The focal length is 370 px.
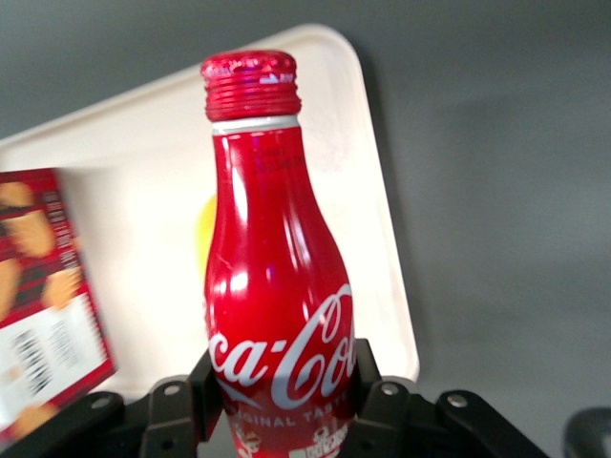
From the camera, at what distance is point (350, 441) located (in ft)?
0.252

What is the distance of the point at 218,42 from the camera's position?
0.869 feet

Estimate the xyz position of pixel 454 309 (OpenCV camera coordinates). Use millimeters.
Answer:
(103, 57, 260)

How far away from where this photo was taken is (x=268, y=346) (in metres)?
0.105

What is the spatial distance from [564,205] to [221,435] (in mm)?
348

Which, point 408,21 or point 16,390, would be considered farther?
point 16,390

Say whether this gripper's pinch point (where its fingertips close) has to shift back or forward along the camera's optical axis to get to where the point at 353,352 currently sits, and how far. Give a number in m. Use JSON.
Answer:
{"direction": "back", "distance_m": 0.032}

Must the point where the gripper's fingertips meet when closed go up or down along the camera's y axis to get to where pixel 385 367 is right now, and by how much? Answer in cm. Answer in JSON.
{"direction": "down", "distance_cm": 5.4}

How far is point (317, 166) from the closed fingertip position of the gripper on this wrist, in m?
0.148

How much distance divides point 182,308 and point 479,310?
9.56 inches

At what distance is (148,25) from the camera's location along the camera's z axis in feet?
0.910

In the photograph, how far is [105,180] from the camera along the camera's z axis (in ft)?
1.049

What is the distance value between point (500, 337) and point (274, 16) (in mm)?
272

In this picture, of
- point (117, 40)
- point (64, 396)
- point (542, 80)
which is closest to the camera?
point (542, 80)

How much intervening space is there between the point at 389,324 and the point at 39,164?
342 mm

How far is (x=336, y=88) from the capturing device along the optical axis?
249mm

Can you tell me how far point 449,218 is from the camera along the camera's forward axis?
24.8cm

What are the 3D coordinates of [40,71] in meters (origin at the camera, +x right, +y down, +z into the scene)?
(-0.233, -0.138, 0.316)

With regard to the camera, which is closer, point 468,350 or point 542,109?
point 542,109

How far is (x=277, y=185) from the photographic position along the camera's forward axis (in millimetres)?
102

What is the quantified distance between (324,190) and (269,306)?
17.3cm

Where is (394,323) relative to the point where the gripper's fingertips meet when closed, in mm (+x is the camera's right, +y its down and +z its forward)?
(73, 17, 119)

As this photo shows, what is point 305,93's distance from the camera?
0.840ft

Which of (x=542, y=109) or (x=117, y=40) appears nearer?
(x=542, y=109)

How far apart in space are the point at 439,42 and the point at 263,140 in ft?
0.597

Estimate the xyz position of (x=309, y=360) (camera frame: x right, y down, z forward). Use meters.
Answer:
(0.000, 0.038, 0.107)

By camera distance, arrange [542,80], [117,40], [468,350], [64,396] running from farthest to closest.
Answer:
1. [64,396]
2. [117,40]
3. [468,350]
4. [542,80]
